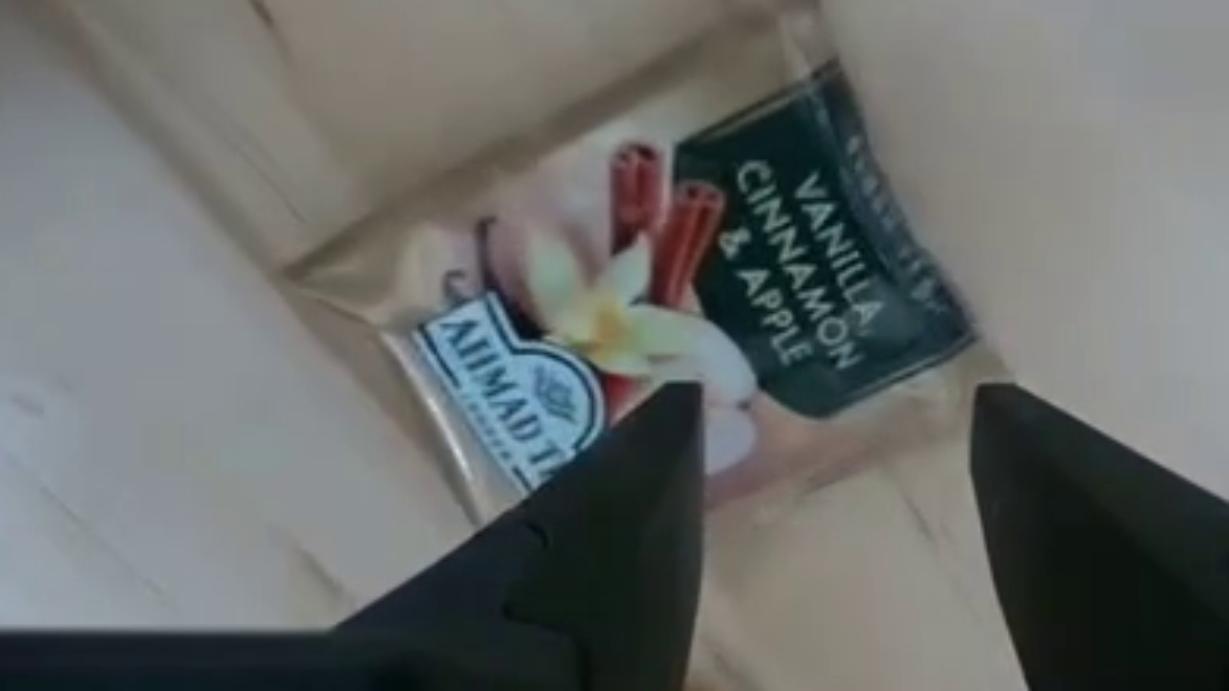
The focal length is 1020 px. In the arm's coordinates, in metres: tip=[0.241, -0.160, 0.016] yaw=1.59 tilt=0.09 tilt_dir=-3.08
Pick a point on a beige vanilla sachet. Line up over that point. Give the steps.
Beige vanilla sachet: at (674, 284)
Going straight down, the gripper lands at: (819, 320)
Offset right in the picture ≈ -0.020 m
Offset up in the picture ≈ 0.005 m
Picture right, in the arm's axes = (cos(yaw), sin(yaw)) = (cos(1.59), sin(1.59)) = (-0.019, 1.000)
Picture up, in the arm's axes = (-sin(yaw), cos(yaw)) = (-1.000, -0.019)
Move = offset right × picture right + offset up × picture up = -0.020 × (-0.019, 1.000) + 0.005 × (-1.000, -0.019) = (-0.005, -0.020) m
New position = tip + move = (0.241, -0.160) + (-0.005, -0.020) = (0.236, -0.180) m
Distance to move = √((-0.005)² + (-0.020)²) = 0.021 m
Lined up before the move (within 0.02 m)? 0.021 ≥ 0.02, so no
